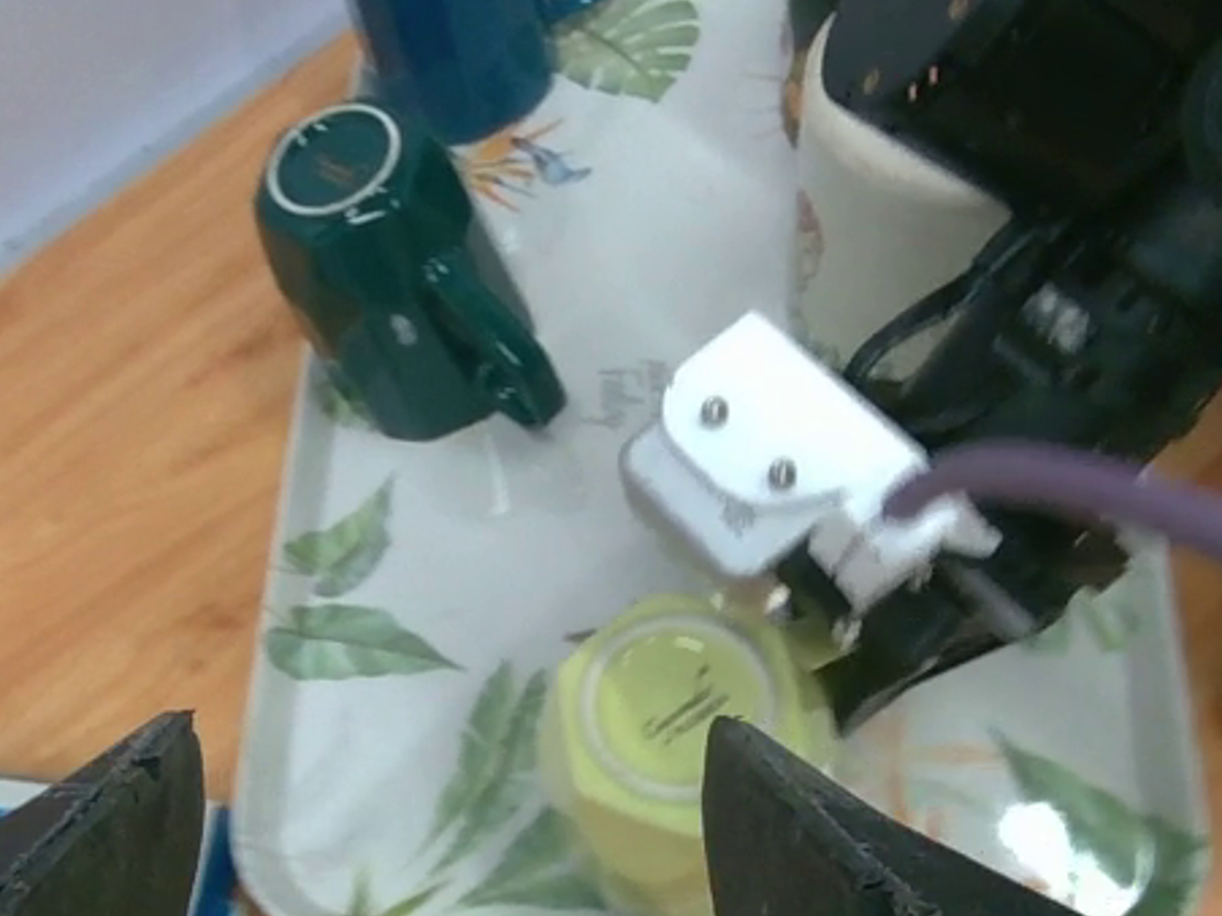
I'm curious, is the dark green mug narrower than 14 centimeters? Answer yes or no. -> yes
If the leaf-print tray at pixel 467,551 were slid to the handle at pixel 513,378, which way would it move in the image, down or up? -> up
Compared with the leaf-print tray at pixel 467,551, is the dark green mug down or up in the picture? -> up
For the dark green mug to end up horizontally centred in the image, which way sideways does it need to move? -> right
